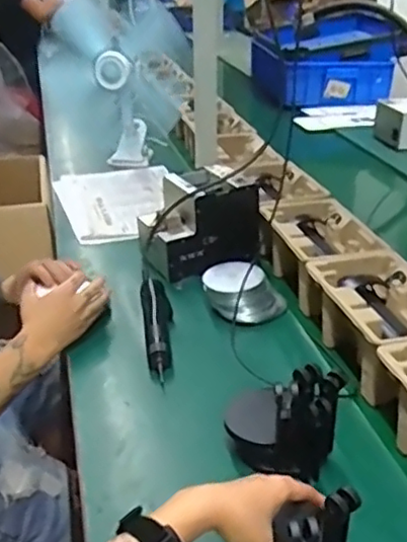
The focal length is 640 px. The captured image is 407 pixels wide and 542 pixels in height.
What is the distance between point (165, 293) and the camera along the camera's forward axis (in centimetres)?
101.3

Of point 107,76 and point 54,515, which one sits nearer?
point 54,515

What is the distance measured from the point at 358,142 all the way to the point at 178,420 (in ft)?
4.28

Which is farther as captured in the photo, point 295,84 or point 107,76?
point 295,84

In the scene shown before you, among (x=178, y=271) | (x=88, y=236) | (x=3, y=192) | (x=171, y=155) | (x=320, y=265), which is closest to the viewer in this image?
(x=320, y=265)

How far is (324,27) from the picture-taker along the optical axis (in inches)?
103.50

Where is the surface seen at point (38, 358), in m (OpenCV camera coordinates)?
(-0.225, 0.119, 0.870)

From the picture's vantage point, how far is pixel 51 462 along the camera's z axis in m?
1.00

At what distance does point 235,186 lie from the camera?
1.08 m

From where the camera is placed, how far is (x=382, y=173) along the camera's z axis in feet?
6.22

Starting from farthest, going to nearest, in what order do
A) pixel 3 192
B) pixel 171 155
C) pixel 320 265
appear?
pixel 171 155 → pixel 3 192 → pixel 320 265

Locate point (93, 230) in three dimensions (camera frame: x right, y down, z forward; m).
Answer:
(-0.224, -0.082, 1.315)

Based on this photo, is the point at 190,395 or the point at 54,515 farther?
the point at 54,515

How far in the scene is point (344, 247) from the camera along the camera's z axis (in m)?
1.01

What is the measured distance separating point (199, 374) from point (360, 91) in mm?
1573

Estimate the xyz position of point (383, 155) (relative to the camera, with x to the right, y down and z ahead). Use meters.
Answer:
(0.513, -0.328, 1.825)

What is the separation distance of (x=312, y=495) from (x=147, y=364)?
34.8 cm

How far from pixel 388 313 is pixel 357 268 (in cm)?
8.6

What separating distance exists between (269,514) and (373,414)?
29.4cm

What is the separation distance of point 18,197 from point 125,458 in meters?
0.92

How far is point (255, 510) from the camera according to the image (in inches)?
21.01

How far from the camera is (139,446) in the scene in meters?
0.75

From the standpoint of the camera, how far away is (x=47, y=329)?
87.8cm
